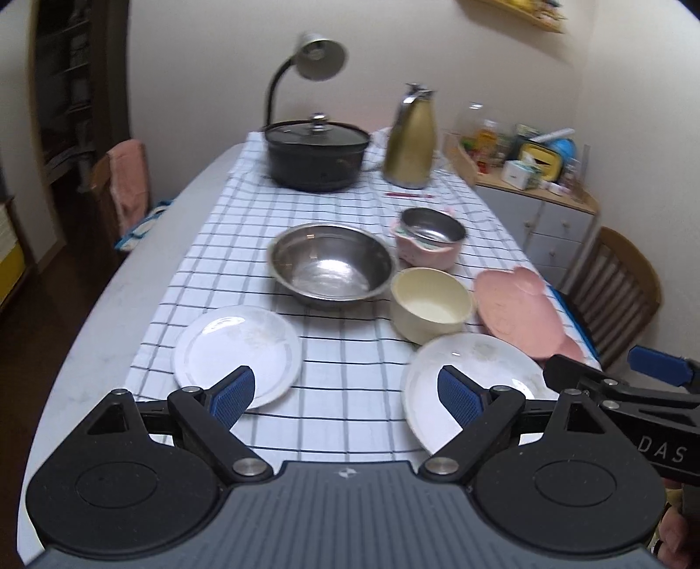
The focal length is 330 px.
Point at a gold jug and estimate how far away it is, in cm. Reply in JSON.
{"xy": [411, 143], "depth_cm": 75.4}
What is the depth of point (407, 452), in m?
0.302
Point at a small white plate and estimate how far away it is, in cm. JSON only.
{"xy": [227, 338], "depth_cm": 38.0}
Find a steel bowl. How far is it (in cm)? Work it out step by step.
Location: (436, 228)
Opposite edges: (400, 216), (465, 237)
Apparent size = √((465 − 400)² + (237 − 216)²) = 68 px
Physical size ≈ 11.8 cm
Depth = focal length × physical size / apparent size = 330 × 11.8 / 68 = 57.3 cm
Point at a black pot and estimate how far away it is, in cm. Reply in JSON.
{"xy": [314, 155], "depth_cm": 65.4}
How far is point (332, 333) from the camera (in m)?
0.417
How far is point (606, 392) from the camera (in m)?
0.100
